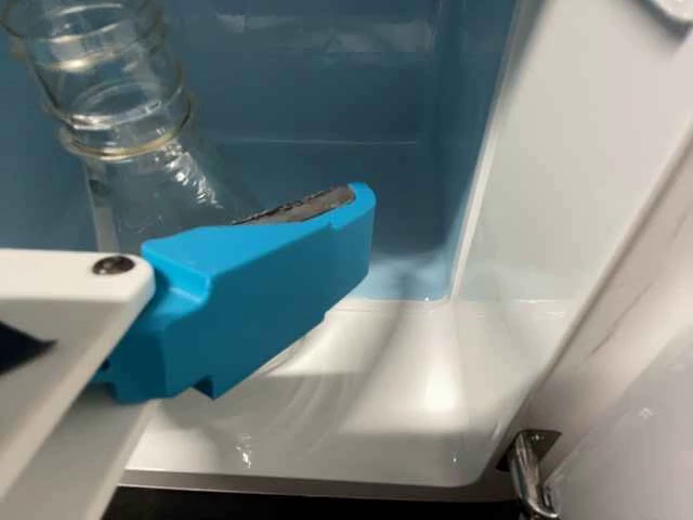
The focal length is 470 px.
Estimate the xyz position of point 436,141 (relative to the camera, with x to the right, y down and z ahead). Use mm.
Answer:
(56, -71, 279)

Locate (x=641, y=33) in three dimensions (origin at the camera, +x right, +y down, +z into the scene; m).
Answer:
(0.048, -0.037, 0.077)

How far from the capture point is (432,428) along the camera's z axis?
0.19 meters

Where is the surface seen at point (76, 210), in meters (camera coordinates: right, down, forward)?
(-0.143, -0.027, 0.256)

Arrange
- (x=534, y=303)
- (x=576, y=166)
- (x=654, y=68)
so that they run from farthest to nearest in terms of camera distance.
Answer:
(x=534, y=303) > (x=576, y=166) > (x=654, y=68)

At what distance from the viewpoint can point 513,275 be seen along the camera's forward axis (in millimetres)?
137

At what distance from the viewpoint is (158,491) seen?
200mm

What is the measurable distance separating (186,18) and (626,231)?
0.867 ft

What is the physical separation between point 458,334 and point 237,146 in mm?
194

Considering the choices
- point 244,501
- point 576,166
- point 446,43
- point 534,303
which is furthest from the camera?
point 446,43

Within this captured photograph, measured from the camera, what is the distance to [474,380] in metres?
0.18

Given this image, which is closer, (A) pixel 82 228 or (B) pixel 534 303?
(B) pixel 534 303

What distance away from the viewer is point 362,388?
0.20 metres

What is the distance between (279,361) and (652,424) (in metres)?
0.15

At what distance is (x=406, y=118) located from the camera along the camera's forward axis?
0.988ft

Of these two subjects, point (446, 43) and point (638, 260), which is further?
point (446, 43)

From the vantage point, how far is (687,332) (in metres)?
0.09

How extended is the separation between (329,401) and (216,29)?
21.3 centimetres

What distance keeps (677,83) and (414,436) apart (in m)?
0.15

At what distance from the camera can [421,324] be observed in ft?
0.72

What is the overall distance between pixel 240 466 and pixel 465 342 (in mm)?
101

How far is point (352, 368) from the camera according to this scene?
0.680ft

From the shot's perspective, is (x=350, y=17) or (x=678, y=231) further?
(x=350, y=17)
